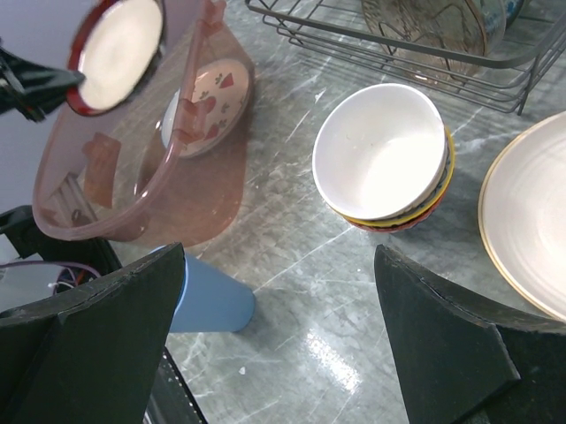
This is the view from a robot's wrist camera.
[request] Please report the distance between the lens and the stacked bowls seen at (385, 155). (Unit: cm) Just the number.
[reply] 31.7
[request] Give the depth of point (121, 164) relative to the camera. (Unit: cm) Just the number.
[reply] 66.4
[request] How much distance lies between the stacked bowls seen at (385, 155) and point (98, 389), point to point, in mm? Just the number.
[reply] 284
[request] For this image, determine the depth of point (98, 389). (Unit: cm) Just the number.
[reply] 8.4
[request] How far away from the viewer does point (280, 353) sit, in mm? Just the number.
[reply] 390
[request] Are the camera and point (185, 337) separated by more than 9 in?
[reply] Yes.
